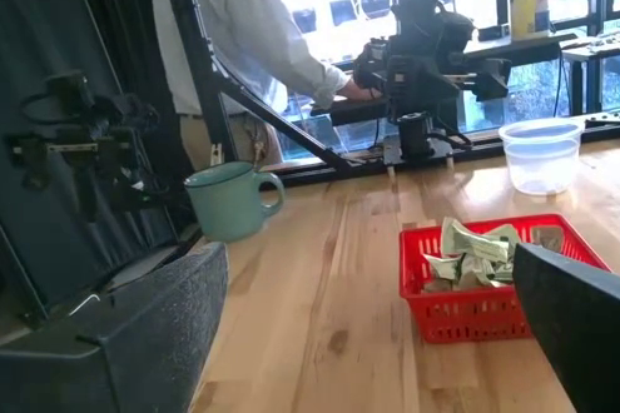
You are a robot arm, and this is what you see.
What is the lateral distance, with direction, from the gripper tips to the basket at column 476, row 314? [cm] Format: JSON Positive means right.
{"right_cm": 9.8}
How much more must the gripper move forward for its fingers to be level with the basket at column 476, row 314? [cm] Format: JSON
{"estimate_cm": 16.6}
